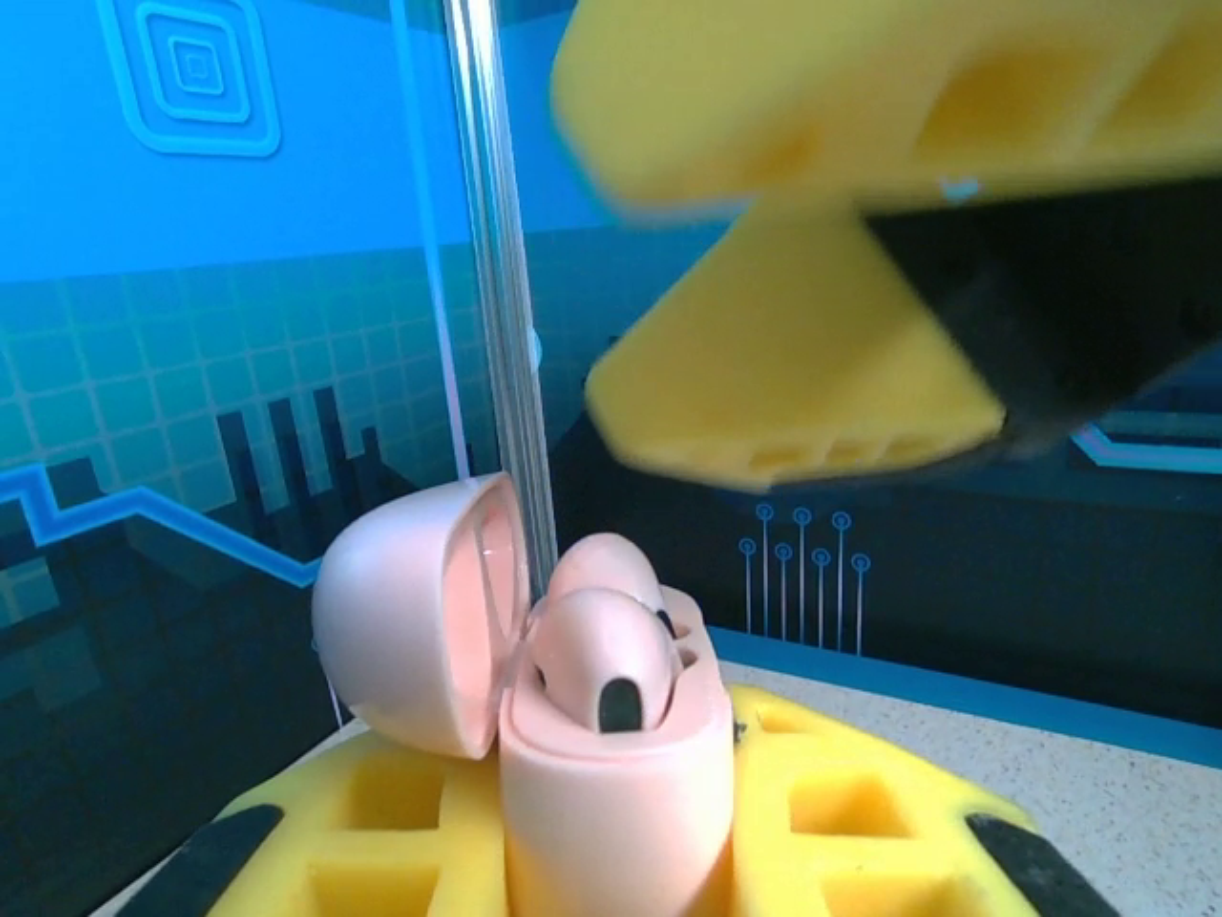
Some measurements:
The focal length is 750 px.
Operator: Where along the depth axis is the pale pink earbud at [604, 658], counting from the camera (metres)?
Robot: 0.059 m.
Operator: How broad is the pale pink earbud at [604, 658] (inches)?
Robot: 0.5 in.
